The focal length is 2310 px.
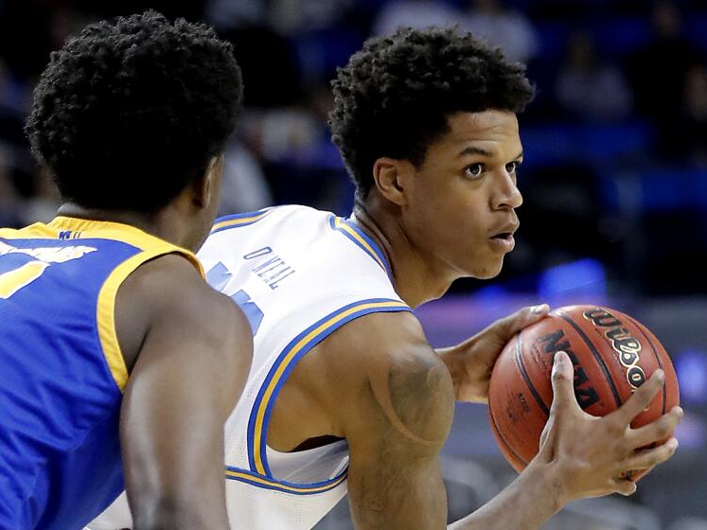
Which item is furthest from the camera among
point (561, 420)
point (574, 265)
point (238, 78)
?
point (574, 265)

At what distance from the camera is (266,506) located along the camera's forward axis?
5.56 m

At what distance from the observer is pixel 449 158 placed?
594 cm

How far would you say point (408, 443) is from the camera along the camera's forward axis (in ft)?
16.7

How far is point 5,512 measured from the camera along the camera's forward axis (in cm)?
348

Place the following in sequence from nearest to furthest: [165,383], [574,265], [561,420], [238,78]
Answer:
[165,383] → [238,78] → [561,420] → [574,265]

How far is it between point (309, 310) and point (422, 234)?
0.88 m

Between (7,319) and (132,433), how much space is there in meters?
0.41

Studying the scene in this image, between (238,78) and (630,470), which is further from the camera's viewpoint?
(630,470)

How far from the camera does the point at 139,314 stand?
11.7ft

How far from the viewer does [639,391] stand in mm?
5488

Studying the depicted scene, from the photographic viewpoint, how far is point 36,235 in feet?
13.5

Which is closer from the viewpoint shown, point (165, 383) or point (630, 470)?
point (165, 383)

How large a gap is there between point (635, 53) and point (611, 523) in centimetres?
736

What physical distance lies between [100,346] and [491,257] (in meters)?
2.69

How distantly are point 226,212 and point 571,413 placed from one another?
8.98m

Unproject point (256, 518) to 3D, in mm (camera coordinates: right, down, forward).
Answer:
(-235, 611, 5564)

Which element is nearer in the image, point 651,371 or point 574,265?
point 651,371

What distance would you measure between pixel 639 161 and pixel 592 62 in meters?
2.50

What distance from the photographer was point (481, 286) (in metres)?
14.8

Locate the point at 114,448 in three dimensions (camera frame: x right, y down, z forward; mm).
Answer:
(-383, 293, 3686)

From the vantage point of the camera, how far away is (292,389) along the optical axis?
520 cm

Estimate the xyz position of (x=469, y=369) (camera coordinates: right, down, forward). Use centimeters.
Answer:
(34, 30, 667)
